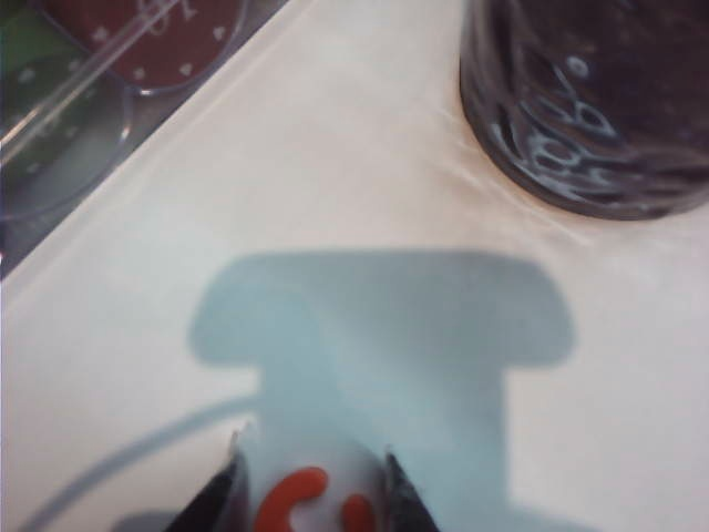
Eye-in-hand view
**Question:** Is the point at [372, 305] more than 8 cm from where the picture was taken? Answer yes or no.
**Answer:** yes

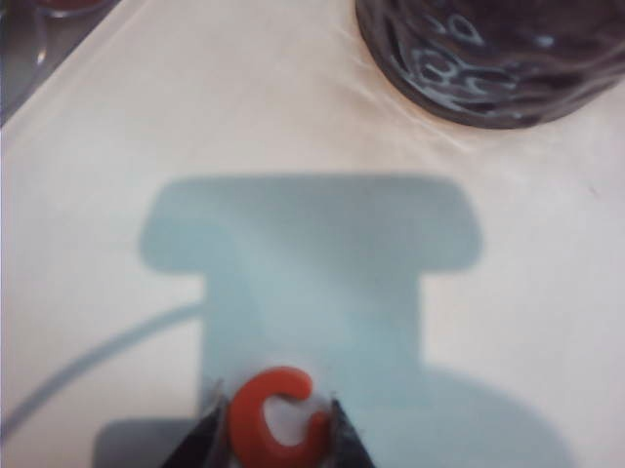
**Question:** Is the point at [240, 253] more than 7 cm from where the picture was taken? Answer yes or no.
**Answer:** yes

